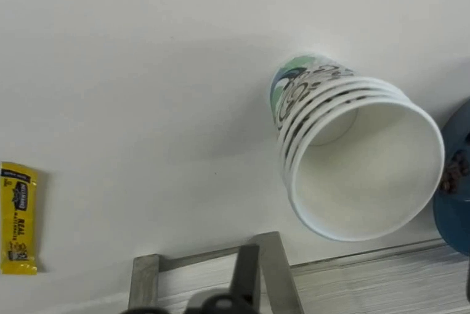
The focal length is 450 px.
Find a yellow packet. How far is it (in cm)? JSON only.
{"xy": [19, 218], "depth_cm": 37.5}
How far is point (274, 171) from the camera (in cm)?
40.7
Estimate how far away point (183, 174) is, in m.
0.390
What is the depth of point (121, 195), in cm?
39.0
